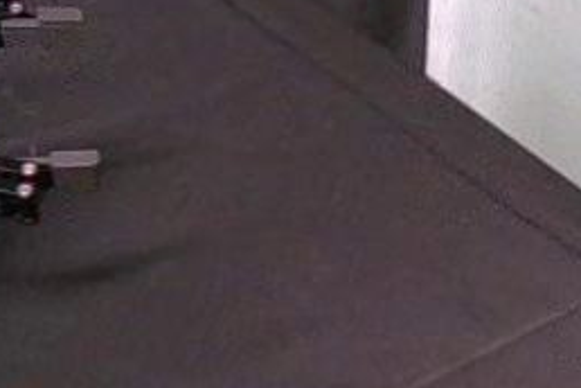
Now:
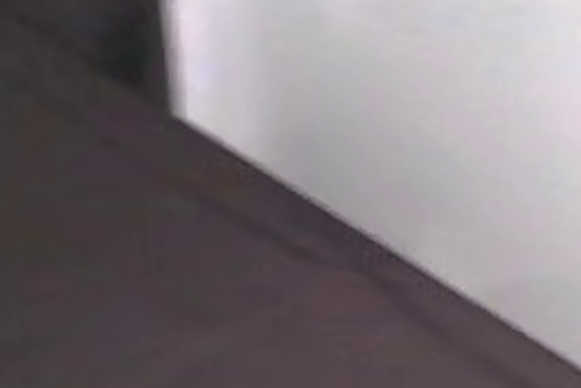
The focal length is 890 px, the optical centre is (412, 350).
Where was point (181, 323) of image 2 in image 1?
[450, 317]
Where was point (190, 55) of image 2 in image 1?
[439, 21]
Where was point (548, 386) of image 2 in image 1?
out of view
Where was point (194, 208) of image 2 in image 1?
[464, 193]
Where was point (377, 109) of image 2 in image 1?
out of view
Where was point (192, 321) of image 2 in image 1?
[461, 315]
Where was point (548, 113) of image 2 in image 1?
out of view
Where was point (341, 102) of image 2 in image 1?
out of view
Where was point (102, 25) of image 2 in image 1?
out of view
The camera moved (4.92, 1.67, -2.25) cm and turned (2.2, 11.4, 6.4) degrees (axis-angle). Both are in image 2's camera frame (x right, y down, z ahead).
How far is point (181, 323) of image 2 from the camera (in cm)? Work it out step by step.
Match in image 1: (450, 317)
Lens distortion: small
Without the rotation = (450, 317) rotated by (-2.2, -11.4, -6.4) degrees = (270, 357)
Shift in x = 270 - 181 = 89 px
Pixels from centre = 270 - 412 = -142 px
Depth = (focal length * move right - pixels from centre * move ahead) / shift = (890 * 4.92 - (-142) * (-2.25)) / 89 = (4378.8 - 319.5) / 89 = 4059.3 / 89 = 45.6 cm
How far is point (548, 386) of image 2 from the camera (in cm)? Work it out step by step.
Match in image 1: out of view, so can't triangulate
Estimated depth ≈ 44.5 cm
